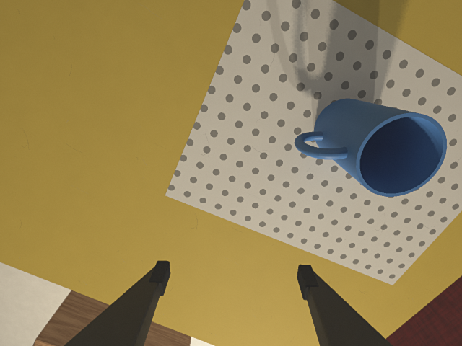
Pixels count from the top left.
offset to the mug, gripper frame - 162 millimeters right, 25 millimeters up and 147 millimeters forward
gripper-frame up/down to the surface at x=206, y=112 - 61 millimeters up
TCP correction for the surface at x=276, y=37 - 44 millimeters right and 140 millimeters up
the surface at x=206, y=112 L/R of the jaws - Left
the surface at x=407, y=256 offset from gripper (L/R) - 264 millimeters right
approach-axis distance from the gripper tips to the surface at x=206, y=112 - 193 millimeters
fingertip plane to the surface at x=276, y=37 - 196 millimeters
